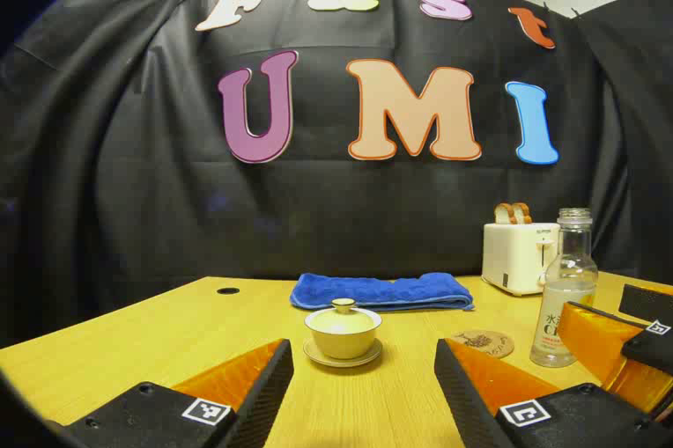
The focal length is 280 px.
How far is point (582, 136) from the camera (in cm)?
69.3
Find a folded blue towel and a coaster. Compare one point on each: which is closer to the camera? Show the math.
Folded blue towel: pixel (381, 291), depth ≈ 49.6 cm
Coaster: pixel (483, 342), depth ≈ 33.2 cm
Comparison: 33.2 < 49.6
Closer: coaster
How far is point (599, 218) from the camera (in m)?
0.685
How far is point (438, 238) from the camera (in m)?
0.711
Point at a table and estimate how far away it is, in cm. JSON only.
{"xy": [173, 325], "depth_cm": 36.2}
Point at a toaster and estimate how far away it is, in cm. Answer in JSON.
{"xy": [518, 255], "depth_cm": 50.8}
